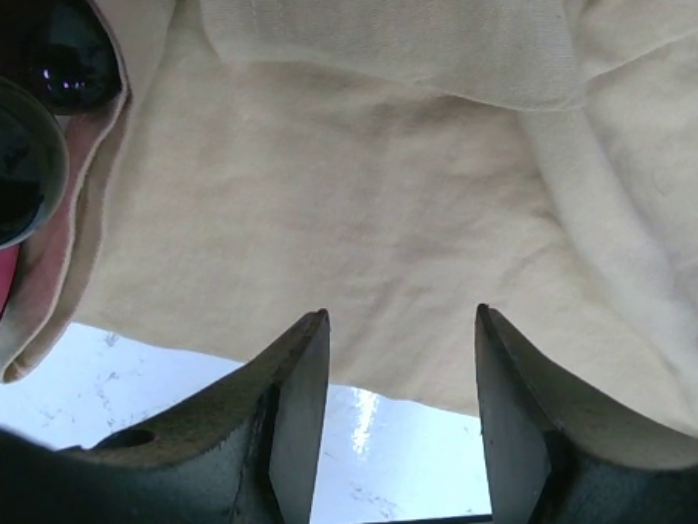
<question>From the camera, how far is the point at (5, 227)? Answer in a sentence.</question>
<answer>Measured from the camera, the point at (5, 227) is 9.9 centimetres away.</answer>
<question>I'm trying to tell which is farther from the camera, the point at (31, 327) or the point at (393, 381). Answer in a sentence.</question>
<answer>Of the point at (31, 327) and the point at (393, 381), the one farther from the camera is the point at (393, 381).</answer>
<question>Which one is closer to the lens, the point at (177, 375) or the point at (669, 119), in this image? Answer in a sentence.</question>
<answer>Of the point at (669, 119) and the point at (177, 375), the one nearer the lens is the point at (669, 119).</answer>
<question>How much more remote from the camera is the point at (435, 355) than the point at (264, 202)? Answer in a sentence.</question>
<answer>The point at (435, 355) is more remote from the camera than the point at (264, 202) by 5.6 centimetres.</answer>
